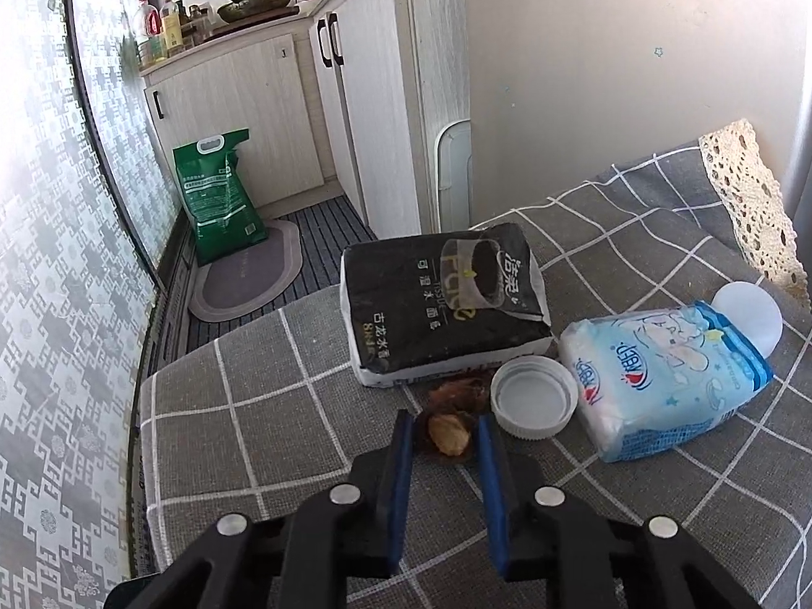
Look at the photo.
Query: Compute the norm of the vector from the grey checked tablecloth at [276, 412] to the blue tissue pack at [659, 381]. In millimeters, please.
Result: about 134 mm
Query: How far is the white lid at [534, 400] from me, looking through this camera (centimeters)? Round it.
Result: about 13 cm
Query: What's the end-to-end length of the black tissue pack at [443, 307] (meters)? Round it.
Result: about 0.08 m
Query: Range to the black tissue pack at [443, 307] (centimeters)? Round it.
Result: about 13 cm
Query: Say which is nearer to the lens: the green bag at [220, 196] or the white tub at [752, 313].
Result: the white tub
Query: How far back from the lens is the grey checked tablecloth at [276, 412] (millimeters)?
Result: about 127 mm
